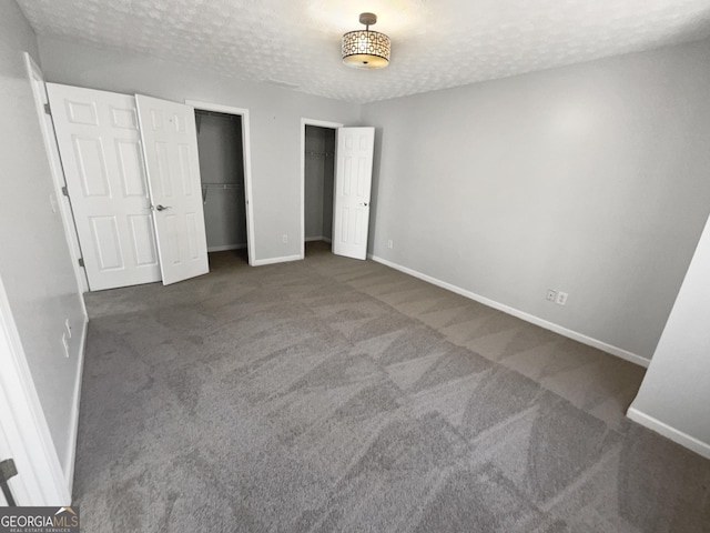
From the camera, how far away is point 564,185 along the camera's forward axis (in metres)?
2.82

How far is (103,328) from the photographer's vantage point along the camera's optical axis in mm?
2658

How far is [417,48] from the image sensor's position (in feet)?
8.21

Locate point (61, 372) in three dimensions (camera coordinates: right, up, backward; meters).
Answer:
(-1.59, -0.57, -1.64)

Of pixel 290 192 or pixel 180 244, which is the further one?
pixel 290 192

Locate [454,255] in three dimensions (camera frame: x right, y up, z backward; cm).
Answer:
(126, 13, -386)

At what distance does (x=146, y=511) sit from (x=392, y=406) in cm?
130

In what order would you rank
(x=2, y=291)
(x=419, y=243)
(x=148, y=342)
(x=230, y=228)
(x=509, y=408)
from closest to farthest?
(x=2, y=291) < (x=509, y=408) < (x=148, y=342) < (x=419, y=243) < (x=230, y=228)

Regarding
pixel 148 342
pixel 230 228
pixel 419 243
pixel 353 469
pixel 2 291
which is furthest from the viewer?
pixel 230 228

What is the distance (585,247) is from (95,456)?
3.77m

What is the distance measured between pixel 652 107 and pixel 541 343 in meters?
2.05

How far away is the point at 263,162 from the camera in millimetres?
4141

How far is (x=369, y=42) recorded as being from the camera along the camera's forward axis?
213 cm

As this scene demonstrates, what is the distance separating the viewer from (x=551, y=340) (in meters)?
2.87

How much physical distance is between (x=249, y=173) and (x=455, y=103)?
272 centimetres

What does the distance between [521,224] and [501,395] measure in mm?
1848

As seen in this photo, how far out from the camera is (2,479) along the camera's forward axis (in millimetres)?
1143

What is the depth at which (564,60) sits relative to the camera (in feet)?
8.42

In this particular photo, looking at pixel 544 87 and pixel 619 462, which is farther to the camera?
pixel 544 87

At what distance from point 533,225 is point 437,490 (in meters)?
2.62

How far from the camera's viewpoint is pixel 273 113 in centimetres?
404

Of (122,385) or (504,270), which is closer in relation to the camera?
(122,385)

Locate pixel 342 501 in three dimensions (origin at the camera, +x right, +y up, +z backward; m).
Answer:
(-0.06, -1.06, -1.37)
